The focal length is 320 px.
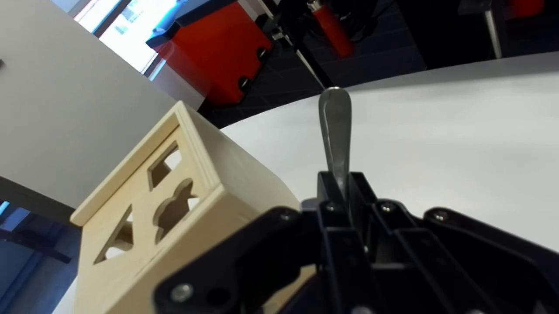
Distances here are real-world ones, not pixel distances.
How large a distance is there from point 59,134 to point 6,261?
5.044 feet

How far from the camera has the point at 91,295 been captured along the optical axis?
0.20 m

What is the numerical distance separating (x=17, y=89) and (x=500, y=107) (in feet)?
5.10

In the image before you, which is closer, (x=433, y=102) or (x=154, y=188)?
(x=154, y=188)

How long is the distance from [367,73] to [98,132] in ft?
4.13

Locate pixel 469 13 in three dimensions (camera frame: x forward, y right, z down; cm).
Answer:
(23.2, 13.6, -10.5)

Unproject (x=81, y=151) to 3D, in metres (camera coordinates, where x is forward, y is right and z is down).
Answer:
(1.394, -0.869, -0.030)

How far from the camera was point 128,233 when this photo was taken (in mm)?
242

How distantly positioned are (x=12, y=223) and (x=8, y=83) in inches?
54.81

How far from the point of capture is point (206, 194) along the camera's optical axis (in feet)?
0.53

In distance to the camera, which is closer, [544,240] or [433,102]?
[544,240]

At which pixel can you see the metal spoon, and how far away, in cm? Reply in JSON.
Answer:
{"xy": [336, 127], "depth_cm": 17.3}

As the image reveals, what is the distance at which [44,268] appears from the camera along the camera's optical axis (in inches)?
94.63

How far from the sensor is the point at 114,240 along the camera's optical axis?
0.23m

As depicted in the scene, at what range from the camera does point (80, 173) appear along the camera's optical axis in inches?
54.96

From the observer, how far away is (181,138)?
0.25 metres

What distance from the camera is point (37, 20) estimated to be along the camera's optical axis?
1253 millimetres

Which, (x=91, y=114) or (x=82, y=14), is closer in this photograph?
(x=91, y=114)
